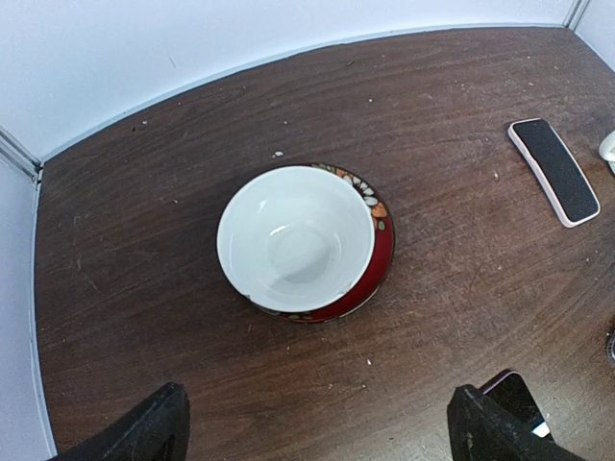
Query: Sorting the image centre and the dark phone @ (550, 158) by x ascending, which comes first, the object or the centre?
Result: The centre
Query: Would rotating the camera to the right push the dark phone further from the centre of view?
Result: No
